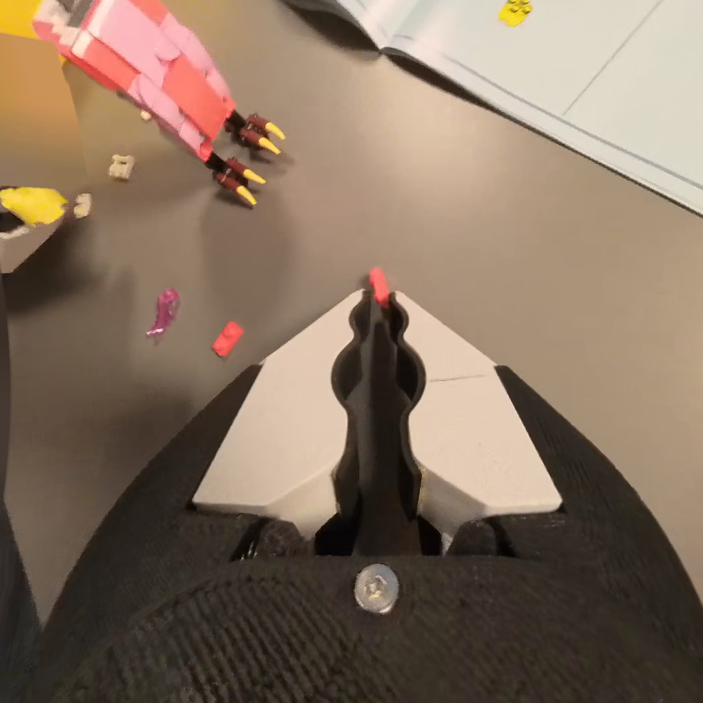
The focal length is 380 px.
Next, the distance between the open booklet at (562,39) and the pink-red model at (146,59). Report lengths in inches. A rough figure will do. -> 6
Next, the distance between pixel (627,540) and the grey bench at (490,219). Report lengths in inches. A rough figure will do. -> 5
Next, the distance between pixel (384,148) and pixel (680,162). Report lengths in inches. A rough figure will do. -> 5
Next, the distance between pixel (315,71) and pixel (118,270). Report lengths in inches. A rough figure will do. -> 6
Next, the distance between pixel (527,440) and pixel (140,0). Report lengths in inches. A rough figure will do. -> 7
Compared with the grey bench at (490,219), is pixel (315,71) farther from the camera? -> yes
